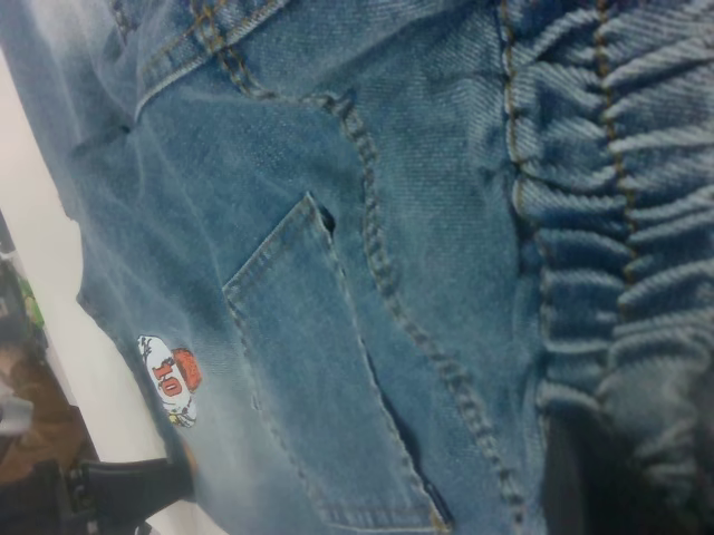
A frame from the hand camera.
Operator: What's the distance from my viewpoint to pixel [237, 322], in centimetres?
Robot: 30.2 centimetres
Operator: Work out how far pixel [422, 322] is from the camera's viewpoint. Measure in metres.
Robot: 0.187 metres
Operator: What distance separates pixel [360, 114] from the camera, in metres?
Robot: 0.175 metres
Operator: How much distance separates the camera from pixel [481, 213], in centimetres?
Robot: 15.6 centimetres
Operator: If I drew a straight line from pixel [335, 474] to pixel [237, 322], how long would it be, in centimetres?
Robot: 7.9 centimetres
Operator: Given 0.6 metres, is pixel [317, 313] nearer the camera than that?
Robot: yes
